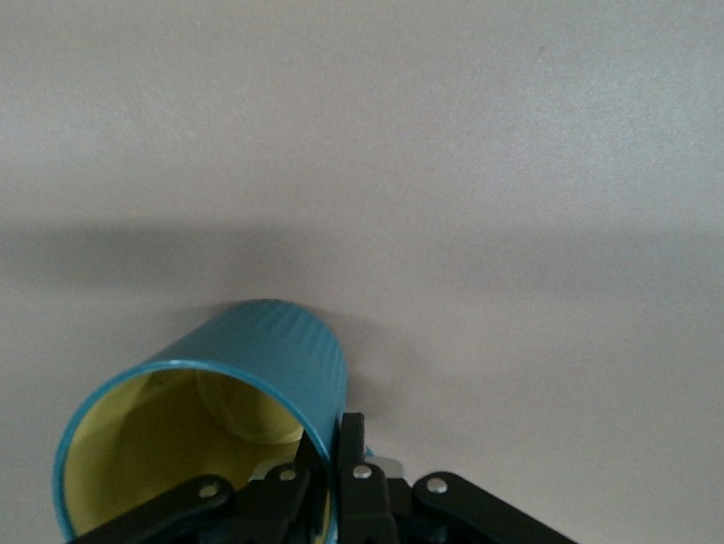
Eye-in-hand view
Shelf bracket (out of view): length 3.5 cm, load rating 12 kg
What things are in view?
A cup and a black gripper are in view against a plain grey surface.
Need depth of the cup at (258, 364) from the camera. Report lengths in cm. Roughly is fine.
13 centimeters
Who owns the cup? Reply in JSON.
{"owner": null, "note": "can't tell from the photo"}
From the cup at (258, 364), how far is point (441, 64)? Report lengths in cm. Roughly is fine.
14 centimeters
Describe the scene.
A black gripper reaches in from the bottom edge, with one finger inside a tilted cup that is blue outside and yellow inside. The rest of the view is a plain grey surface with soft shadows across it.
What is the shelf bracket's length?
3.5 cm
